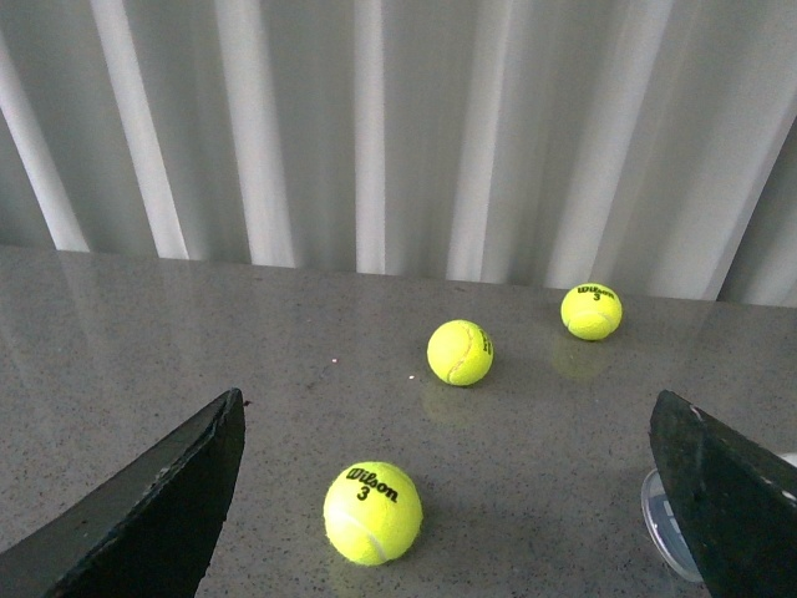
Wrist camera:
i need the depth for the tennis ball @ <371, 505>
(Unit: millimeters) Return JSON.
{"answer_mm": 329}
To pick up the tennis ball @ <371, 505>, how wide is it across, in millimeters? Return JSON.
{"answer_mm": 67}
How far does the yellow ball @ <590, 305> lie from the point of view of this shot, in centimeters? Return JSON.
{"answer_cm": 58.0}
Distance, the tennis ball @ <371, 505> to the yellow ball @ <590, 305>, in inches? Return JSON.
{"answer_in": 14.7}
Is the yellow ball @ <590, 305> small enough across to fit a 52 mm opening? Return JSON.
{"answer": false}
